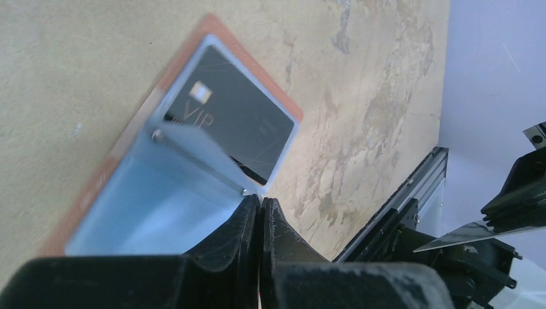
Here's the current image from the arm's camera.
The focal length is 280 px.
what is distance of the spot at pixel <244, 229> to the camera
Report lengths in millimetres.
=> 94
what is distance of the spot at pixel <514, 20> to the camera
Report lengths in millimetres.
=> 464
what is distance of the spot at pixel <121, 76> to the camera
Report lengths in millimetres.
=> 140
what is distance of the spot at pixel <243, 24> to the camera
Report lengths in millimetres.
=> 186
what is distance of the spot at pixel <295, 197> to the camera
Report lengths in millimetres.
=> 262
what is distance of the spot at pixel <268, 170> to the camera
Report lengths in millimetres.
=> 224
